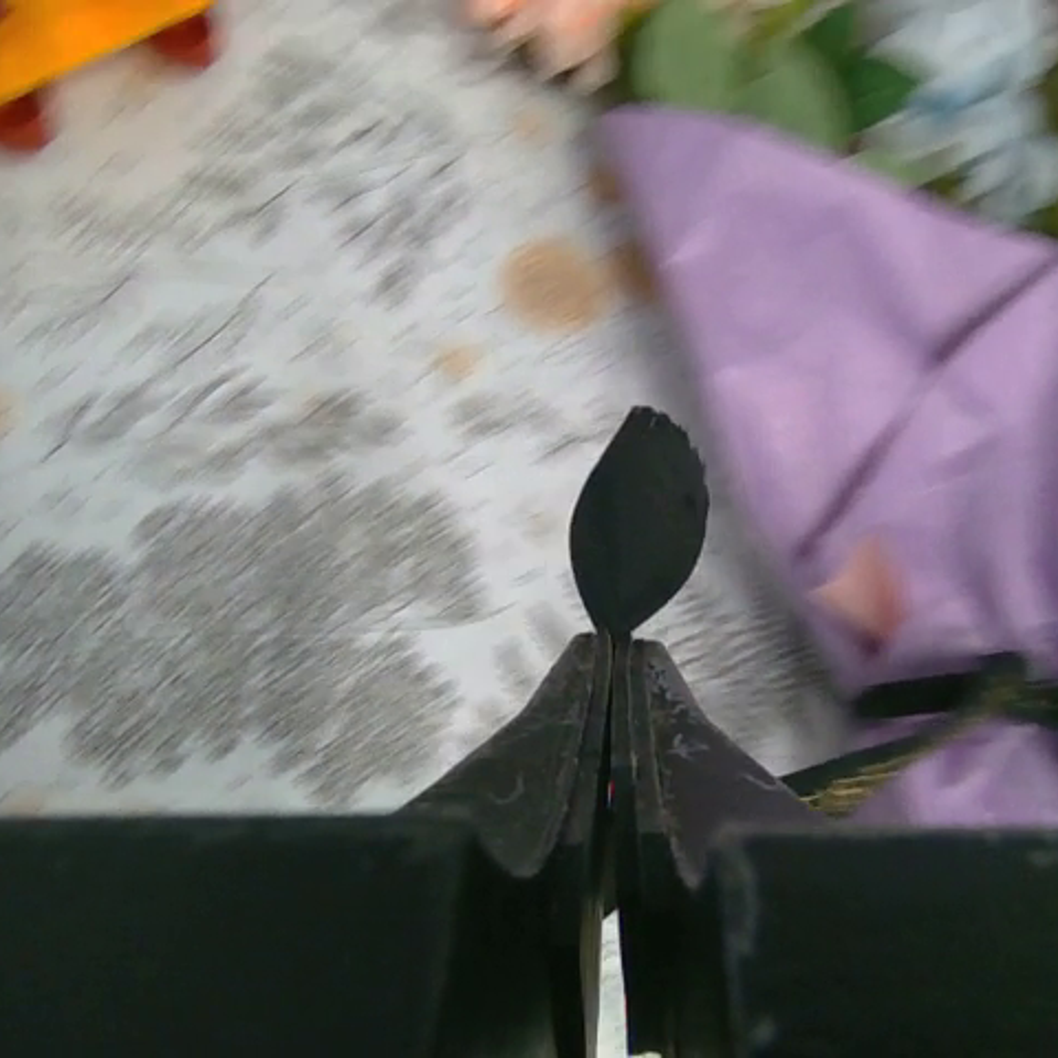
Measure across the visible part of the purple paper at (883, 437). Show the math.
Physical size ≈ 19.5 cm
Endpoints: (871, 174), (896, 680)
Size in the image = √((896 - 871)² + (680 - 174)²) = 507 px
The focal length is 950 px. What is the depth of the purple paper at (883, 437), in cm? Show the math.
Distance = focal length · physical size / size in the image = 950 · 19.5 / 507 = 36.5 cm
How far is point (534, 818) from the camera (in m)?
0.08
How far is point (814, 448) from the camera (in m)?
0.35
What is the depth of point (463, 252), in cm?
35.0
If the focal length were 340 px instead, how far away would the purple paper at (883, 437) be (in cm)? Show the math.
Distance = focal length · physical size / size in the image = 340 · 19.5 / 507 = 13.1 cm
